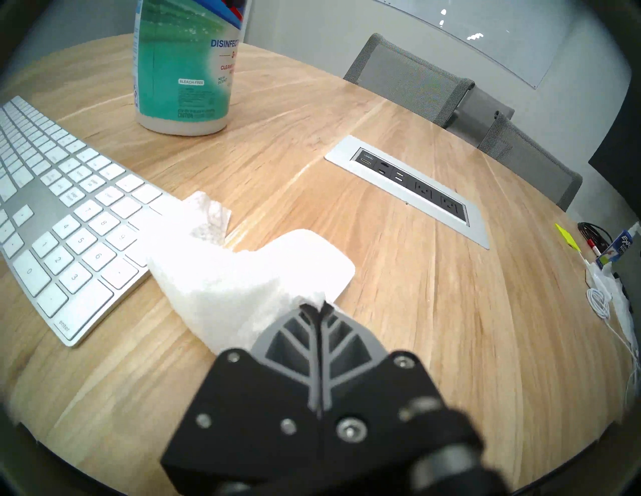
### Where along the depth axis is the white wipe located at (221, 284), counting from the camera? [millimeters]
About 120 mm.

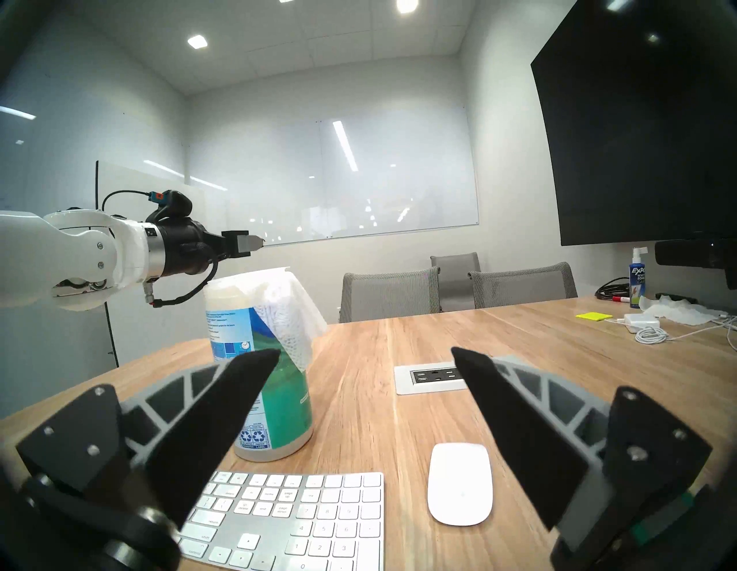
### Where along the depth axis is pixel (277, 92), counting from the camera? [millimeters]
About 2742 mm.

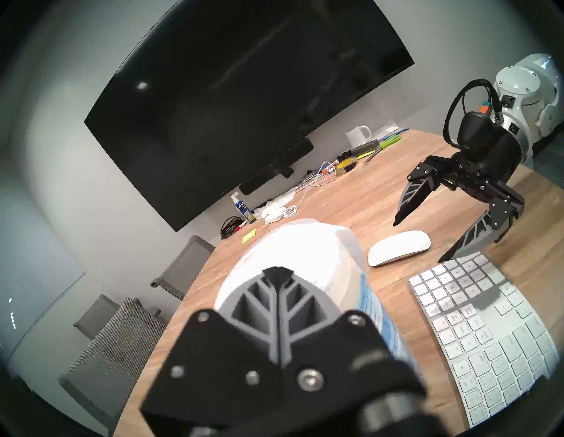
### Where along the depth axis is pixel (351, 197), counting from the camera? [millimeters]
About 684 mm.

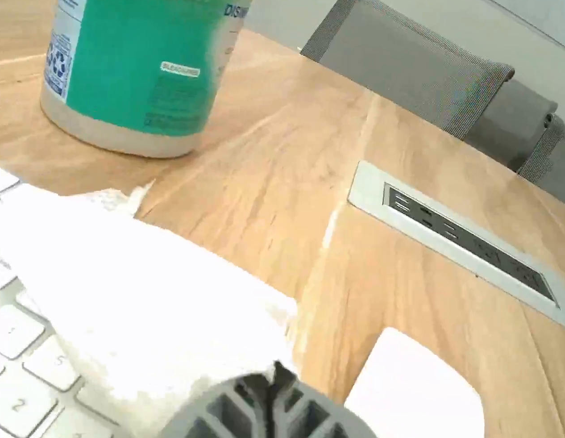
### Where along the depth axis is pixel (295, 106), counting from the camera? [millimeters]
About 518 mm.

